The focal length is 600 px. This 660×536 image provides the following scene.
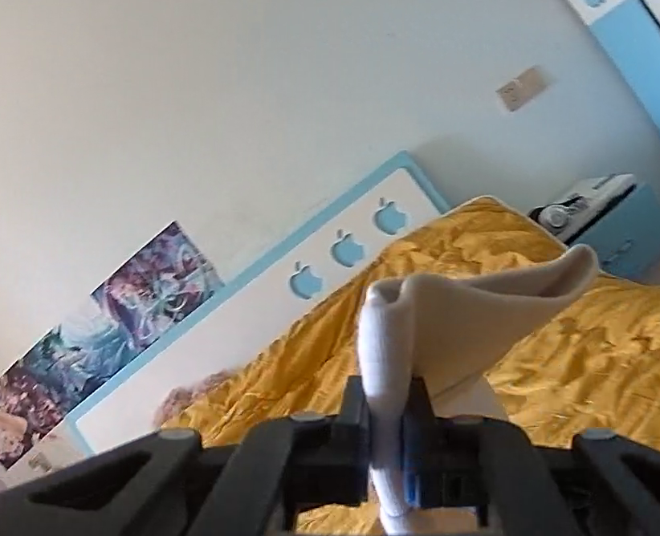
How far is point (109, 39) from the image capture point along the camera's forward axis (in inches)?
78.14

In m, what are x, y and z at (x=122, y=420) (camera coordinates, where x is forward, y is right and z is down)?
(2.048, -0.759, 0.550)

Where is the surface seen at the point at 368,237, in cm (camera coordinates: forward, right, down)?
(196.8, 12.4, -9.9)

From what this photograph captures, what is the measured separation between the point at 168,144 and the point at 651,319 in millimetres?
1691

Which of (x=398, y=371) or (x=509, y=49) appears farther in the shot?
(x=509, y=49)

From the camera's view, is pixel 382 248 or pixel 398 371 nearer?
pixel 398 371

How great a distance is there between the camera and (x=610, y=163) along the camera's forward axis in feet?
6.52

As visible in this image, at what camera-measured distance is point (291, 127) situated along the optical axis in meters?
2.01

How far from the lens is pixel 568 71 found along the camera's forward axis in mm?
1976

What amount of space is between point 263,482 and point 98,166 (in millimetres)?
2156

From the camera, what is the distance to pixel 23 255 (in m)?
2.06

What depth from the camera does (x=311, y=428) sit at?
0.328ft

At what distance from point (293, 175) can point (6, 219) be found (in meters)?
1.12

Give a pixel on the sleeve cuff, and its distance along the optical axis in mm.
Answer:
[393,351], 117 mm

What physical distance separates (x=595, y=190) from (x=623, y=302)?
3.171 feet

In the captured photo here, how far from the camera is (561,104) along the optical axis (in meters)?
1.99

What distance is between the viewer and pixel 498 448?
86 mm
